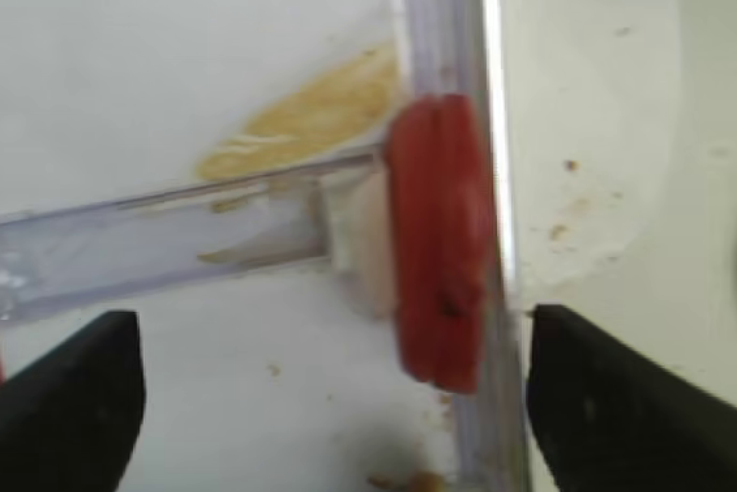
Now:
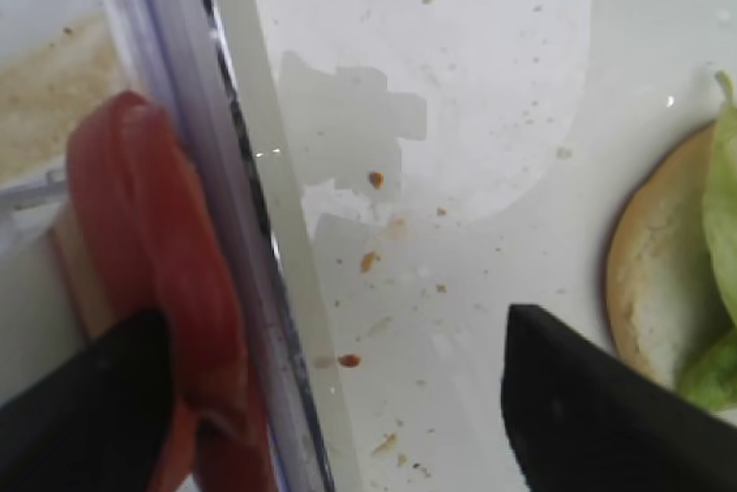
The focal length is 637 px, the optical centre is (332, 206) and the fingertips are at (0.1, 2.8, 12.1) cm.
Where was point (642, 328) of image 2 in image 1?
out of view
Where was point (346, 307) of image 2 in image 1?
[536, 267]
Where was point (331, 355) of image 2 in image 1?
[520, 306]
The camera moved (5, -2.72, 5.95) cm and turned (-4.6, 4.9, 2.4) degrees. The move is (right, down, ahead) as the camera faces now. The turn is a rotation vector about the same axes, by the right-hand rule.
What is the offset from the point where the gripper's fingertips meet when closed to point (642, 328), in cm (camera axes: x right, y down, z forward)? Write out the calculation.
Match in image 1: out of view, so can't triangulate
Depth by eye ≈ 17.4 cm
Right of the camera = (x − centre x) × depth / focal length = (642 − 332) × 17.4 / 637 = 8.5 cm
Down from the camera = (y − centre y) × depth / focal length = (328 − 206) × 17.4 / 637 = 3.3 cm
From the fingertips = (right, down, depth) − fingertips = (8.5, 3.3, 17.4) − (0.1, 2.8, 12.1) = (8.4, 0.5, 5.3) cm
Between the fingers? no
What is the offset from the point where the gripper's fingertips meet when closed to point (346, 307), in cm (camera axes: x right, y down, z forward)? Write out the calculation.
Match in image 1: (536, 267)
Lens distortion: small
Without the rotation = (536, 267) rotated by (4.6, -4.9, -2.4) degrees = (478, 208)
Parallax in x = 478 − 346 = 132 px
Pixels from centre = 478 − 332 = 146 px
Depth = (focal length × move right − pixels from centre × move ahead) / parallax = (637 × 5 − 146 × 5.95) / 132 = (3185 − 868.7) / 132 = 2316.3 / 132 = 17.5 cm
Right of the camera = (x − centre x) × depth / focal length = (346 − 332) × 17.5 / 637 = 0.4 cm
Down from the camera = (y − centre y) × depth / focal length = (307 − 206) × 17.5 / 637 = 2.8 cm
From the fingertips = (right, down, depth) − fingertips = (0.4, 2.8, 17.5) − (0.1, 2.8, 12.1) = (0.3, 0.0, 5.4) cm
Between the fingers? no
